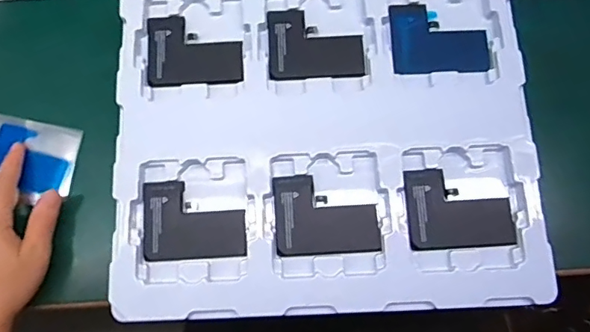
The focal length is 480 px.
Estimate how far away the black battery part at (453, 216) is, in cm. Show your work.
Edge pixels: (406, 208), (510, 208)
Actual span ≈ 7.8 cm
Span in the image = 510 - 406 = 104 px
Distance from the camera = focal length · actual span / span in the image = 480 · 7.8 / 104 = 36.0 cm
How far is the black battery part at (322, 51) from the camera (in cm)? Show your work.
Edge pixels: (268, 44), (362, 44)
Actual span ≈ 7.7 cm
Span in the image = 362 - 268 = 94 px
Distance from the camera = focal length · actual span / span in the image = 480 · 7.7 / 94 = 39.3 cm
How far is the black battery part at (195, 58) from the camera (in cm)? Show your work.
Edge pixels: (147, 52), (242, 52)
Actual span ≈ 7.7 cm
Span in the image = 242 - 147 = 95 px
Distance from the camera = focal length · actual span / span in the image = 480 · 7.7 / 95 = 38.9 cm
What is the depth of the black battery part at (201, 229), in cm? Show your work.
Edge pixels: (143, 221), (245, 222)
Actual span ≈ 7.7 cm
Span in the image = √((245 - 143)² + (222 - 221)²) = 102 px
Distance from the camera = focal length · actual span / span in the image = 480 · 7.7 / 102 = 36.2 cm
